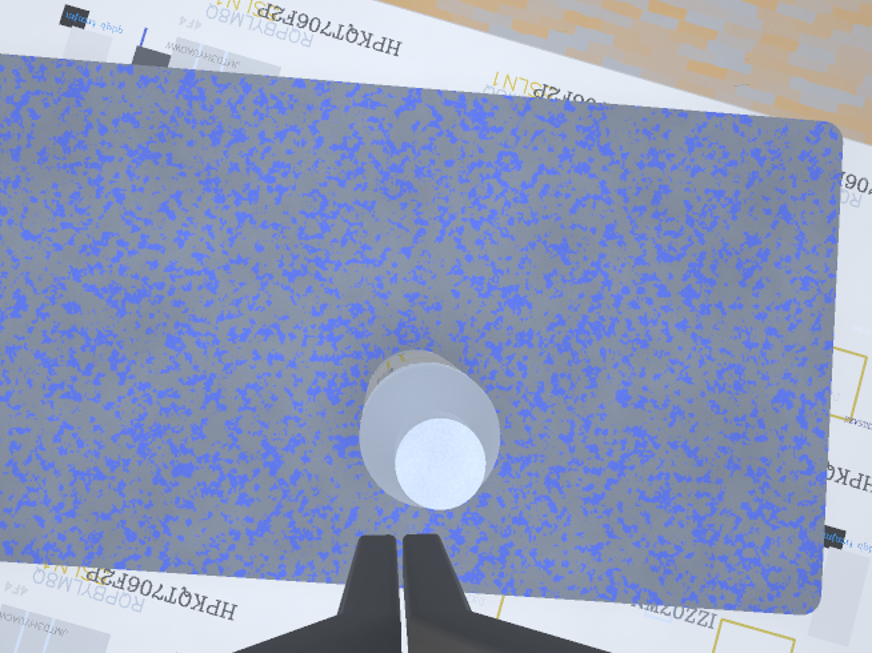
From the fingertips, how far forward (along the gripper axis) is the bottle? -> Measured along the approach axis, the fingertips are short of the bottle by 8.0 cm.
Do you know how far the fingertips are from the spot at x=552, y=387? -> Measured from the fingertips, the spot at x=552, y=387 is 22.9 cm away.
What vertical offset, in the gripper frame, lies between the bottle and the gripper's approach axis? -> In the wrist view, the vertical jog that puts the tool tip in line with the bottle is 0.5 cm up.
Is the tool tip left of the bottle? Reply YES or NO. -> YES
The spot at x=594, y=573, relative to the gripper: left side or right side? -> In this image, the spot at x=594, y=573 sits on the gripper's right.
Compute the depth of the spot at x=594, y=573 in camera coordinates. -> The photo places the spot at x=594, y=573 at a depth of 30.6 cm.
